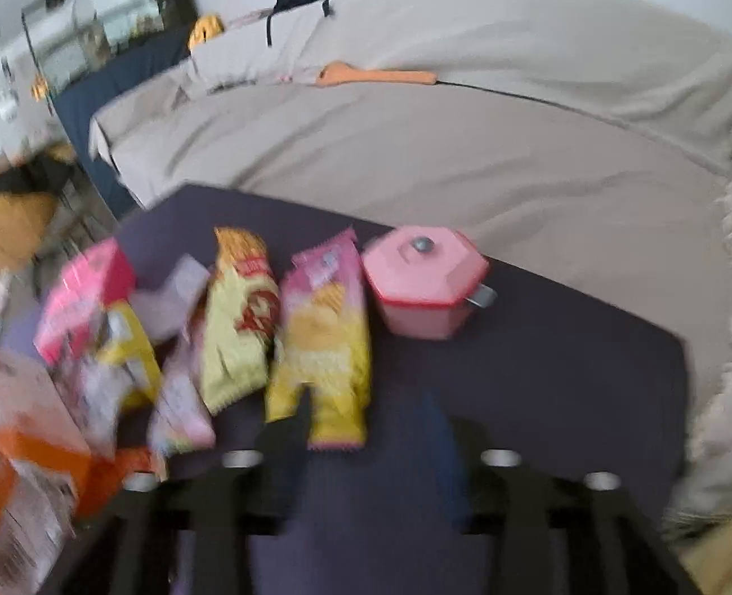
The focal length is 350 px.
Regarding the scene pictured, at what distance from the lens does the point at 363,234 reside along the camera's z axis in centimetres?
26.9

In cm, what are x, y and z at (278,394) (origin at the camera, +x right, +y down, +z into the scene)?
(-4.1, 4.6, 15.7)

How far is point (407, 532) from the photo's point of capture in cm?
11.9

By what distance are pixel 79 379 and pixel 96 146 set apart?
192.5cm

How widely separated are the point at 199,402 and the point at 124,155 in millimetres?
1433

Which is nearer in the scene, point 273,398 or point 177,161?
point 273,398

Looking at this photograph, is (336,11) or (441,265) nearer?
(441,265)

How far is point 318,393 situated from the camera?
6.12 inches

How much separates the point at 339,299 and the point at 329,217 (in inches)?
4.97

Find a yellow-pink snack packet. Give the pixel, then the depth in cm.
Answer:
[324,356], 16.9 cm

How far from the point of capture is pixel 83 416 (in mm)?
136

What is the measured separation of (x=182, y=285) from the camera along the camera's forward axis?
25.1 centimetres

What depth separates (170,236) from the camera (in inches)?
12.88

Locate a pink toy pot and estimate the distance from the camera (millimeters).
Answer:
(425, 283), 174 millimeters

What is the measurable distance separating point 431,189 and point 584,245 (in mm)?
170

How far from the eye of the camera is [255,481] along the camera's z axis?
7.2cm

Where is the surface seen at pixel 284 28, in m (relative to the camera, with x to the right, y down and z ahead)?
(-0.283, -0.929, 0.913)

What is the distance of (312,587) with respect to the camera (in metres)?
0.104

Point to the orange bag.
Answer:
(19,491)
